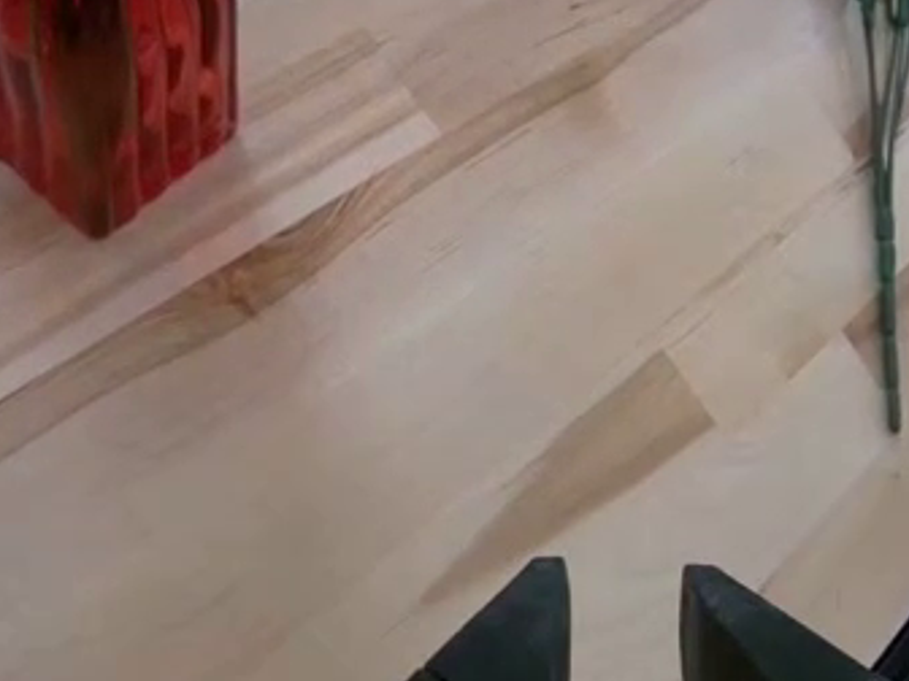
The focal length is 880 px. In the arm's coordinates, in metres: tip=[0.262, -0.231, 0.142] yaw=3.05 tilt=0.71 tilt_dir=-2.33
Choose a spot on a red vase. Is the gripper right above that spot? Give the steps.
Red vase: pixel (77, 47)
Where the gripper would land: (342, 614)
Gap right in the image ≈ -0.074 m
Gap up in the image ≈ 0.112 m
Image right, in the arm's axes = (cos(yaw), sin(yaw)) = (cos(3.05), sin(3.05)) = (-0.996, 0.091)
Image up, in the arm's axes = (-sin(yaw), cos(yaw)) = (-0.091, -0.996)
Move = gap right * image right + gap up * image up = -0.074 * (-0.996, 0.091) + 0.112 * (-0.091, -0.996) = (0.064, -0.118) m
Goal = tip + move = (0.262, -0.231) + (0.064, -0.118) = (0.326, -0.349) m
Distance to move = sqrt(0.064^2 + (-0.118)^2) = 0.134 m
Lined up (within 0.02 m)? 0.134 >= 0.02, so no
